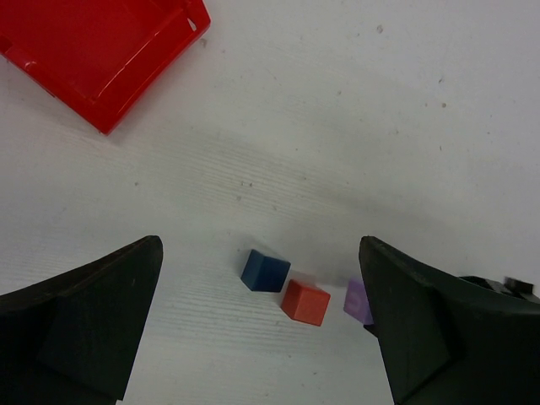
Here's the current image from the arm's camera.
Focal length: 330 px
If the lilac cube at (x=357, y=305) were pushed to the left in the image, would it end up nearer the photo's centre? Yes
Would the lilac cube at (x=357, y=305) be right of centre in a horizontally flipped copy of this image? No
